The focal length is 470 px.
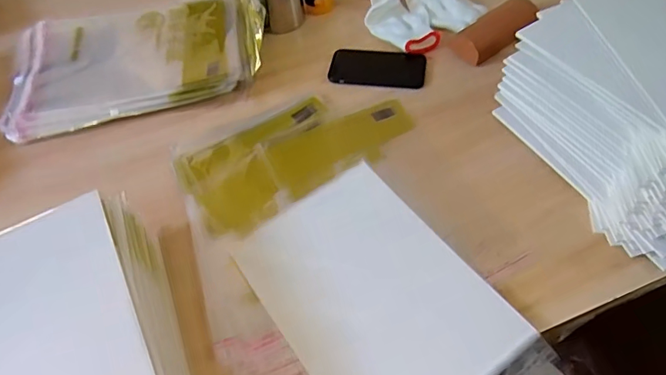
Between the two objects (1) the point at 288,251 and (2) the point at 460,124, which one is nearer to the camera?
(1) the point at 288,251

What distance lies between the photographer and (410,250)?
0.543m

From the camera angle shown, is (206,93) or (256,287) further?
(206,93)

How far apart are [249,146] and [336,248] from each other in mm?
204

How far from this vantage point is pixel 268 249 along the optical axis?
1.863 feet

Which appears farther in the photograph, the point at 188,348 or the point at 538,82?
the point at 538,82

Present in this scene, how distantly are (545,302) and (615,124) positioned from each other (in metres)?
0.208

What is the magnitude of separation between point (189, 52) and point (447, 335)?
57.1cm

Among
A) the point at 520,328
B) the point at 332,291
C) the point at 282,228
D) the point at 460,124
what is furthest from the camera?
the point at 460,124

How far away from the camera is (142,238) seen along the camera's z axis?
0.522 m

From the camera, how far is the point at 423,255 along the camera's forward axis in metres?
0.538

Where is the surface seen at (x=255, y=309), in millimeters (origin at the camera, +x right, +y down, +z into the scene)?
(-85, 134, 523)

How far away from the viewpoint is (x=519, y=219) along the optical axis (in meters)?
0.574

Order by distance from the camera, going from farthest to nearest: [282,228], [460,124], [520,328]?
[460,124] → [282,228] → [520,328]

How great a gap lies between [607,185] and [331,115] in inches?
14.66

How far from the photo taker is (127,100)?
719 mm

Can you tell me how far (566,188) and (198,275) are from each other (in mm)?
465

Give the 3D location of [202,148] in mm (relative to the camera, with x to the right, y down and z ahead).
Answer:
(-181, -55, 665)

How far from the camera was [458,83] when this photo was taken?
705 mm

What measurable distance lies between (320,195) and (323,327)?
0.569 feet

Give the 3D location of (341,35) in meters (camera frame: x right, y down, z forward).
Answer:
(0.015, -0.258, 0.795)

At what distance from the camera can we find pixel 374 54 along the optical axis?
2.468 ft

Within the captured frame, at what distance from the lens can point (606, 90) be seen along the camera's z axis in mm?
493
